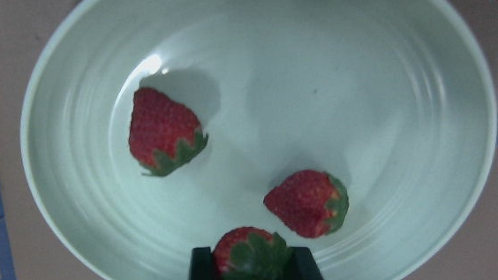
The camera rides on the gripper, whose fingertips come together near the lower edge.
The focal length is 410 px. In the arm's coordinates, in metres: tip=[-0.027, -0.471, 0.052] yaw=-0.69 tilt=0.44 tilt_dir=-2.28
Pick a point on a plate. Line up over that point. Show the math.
Plate: at (335, 66)
Where the gripper would land: (252, 269)
Offset right in the picture ~ 0.033 m
Offset up in the picture ~ 0.060 m
Picture right, in the arm's axes = (cos(yaw), sin(yaw)) = (cos(-0.69), sin(-0.69)) = (0.771, -0.637)
Picture up, in the arm's axes = (-sin(yaw), cos(yaw)) = (0.637, 0.771)
Move = offset right * picture right + offset up * picture up = 0.033 * (0.771, -0.637) + 0.060 * (0.637, 0.771) = (0.064, 0.025) m
Target = tip + move = (-0.027, -0.471) + (0.064, 0.025) = (0.037, -0.446) m
Distance to move = sqrt(0.064**2 + 0.025**2) = 0.069 m
Lined up before moving (within 0.02 m)? 0.069 >= 0.02, so no
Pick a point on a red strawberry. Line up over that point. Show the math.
Red strawberry: at (167, 139)
Where the gripper would land: (252, 269)
Offset right in the picture ~ -0.033 m
Offset up in the picture ~ 0.040 m
Picture right, in the arm's axes = (cos(yaw), sin(yaw)) = (cos(-0.69), sin(-0.69)) = (0.771, -0.637)
Picture up, in the arm's axes = (-sin(yaw), cos(yaw)) = (0.637, 0.771)
Move = offset right * picture right + offset up * picture up = -0.033 * (0.771, -0.637) + 0.040 * (0.637, 0.771) = (0.000, 0.052) m
Target = tip + move = (-0.027, -0.471) + (0.000, 0.052) = (-0.027, -0.419) m
Distance to move = sqrt(0.000**2 + 0.052**2) = 0.052 m
Lined up before moving (within 0.02 m)? 0.052 >= 0.02, so no
